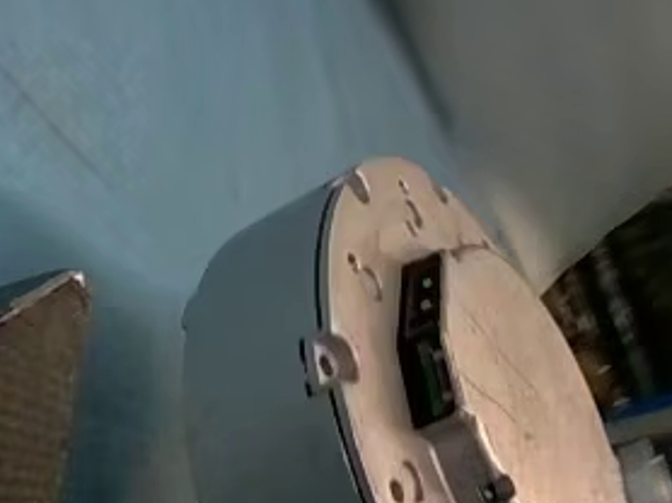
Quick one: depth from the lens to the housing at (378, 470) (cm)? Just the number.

11.1

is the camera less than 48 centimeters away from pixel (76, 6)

Yes

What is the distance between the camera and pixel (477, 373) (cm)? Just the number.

13.3

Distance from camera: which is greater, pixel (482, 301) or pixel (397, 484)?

pixel (482, 301)

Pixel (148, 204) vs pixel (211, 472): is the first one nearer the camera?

No

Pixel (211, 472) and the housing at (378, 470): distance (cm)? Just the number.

2.2

